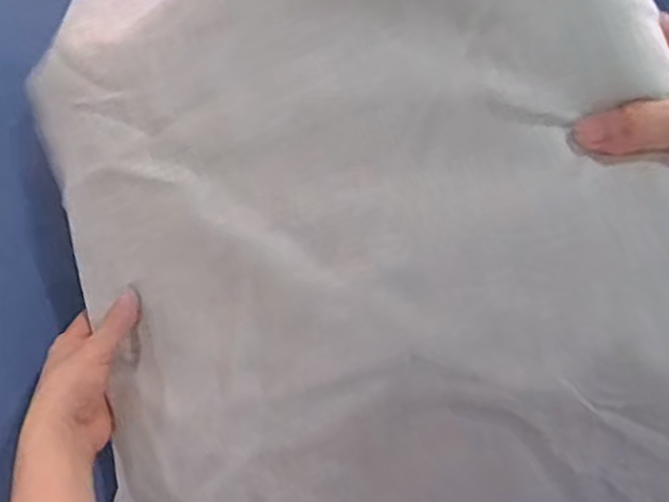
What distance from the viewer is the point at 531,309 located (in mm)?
476

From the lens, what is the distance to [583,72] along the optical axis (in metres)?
0.452

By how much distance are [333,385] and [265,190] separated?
0.152 m

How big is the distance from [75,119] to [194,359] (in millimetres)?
237

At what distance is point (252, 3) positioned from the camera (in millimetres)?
502

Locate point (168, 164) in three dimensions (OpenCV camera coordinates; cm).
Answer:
(-13.4, -7.0, 57.6)

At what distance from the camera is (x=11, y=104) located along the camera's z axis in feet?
2.492

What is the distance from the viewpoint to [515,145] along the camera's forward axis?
18.28 inches

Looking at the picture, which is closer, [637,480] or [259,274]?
[637,480]

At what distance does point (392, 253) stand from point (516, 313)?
87mm

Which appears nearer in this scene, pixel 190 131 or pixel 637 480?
pixel 637 480

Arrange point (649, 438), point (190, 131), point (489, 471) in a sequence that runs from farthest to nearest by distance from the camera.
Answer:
point (190, 131)
point (489, 471)
point (649, 438)

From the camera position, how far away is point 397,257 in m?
0.510

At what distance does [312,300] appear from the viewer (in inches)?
21.53

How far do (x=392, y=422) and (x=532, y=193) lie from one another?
0.188 m

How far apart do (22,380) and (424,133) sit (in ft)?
1.546

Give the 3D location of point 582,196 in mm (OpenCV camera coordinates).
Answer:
(140, -33, 452)

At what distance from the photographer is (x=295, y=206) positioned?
21.02 inches

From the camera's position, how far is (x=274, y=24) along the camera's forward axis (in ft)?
1.643

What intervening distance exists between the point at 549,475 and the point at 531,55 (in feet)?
0.842

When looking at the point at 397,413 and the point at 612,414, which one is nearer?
the point at 612,414

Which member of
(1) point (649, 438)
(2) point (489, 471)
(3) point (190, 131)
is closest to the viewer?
(1) point (649, 438)

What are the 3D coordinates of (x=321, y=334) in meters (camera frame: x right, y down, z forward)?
(-0.011, 0.061, 0.550)
